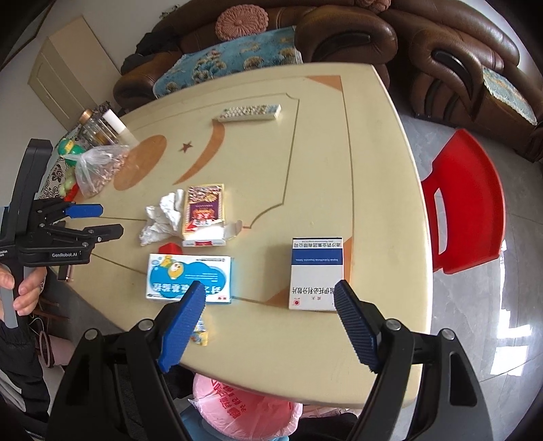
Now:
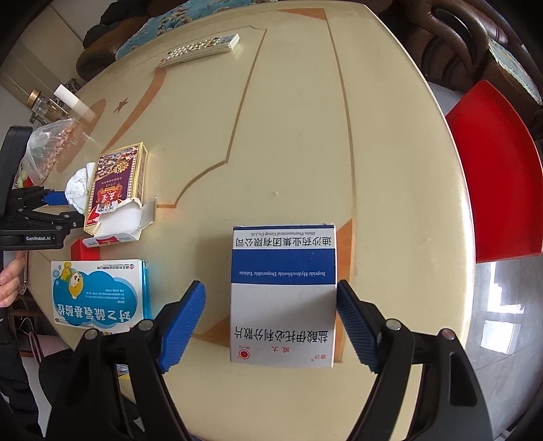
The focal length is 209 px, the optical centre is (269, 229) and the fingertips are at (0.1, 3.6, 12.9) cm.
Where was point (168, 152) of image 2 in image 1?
[240, 193]
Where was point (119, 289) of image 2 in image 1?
[213, 273]
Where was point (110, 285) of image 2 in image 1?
[206, 270]
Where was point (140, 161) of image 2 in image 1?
[223, 196]
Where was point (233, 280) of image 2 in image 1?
[292, 263]
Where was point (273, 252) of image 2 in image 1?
[313, 250]
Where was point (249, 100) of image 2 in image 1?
[293, 163]
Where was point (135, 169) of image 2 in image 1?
[222, 201]
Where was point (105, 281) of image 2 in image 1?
[202, 268]
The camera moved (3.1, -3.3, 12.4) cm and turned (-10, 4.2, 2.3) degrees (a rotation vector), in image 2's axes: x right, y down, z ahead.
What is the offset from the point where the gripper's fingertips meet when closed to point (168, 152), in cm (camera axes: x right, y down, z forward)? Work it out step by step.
Same point in image 1: (240, 193)
Lens distortion: too large to triangulate
Depth ≈ 18.4 cm
Right of the camera ≈ -10.2 cm
Down from the camera ≈ -7.7 cm
Offset = (right, down, depth) − fingertips = (-10.2, -7.7, 18.4) − (0.1, 3.6, 12.9) = (-10.3, -11.3, 5.5) cm
Between the fingers? no
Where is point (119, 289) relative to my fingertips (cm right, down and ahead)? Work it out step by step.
Same point in image 1: (213, 273)
Lens distortion: too large to triangulate
Depth ≈ 12.9 cm
Right of the camera ≈ -11.8 cm
Down from the camera ≈ 4.8 cm
Offset = (right, down, depth) − fingertips = (-11.8, 4.8, 12.9) − (0.1, 3.6, 12.9) = (-11.9, 1.2, 0.0) cm
Between the fingers? no
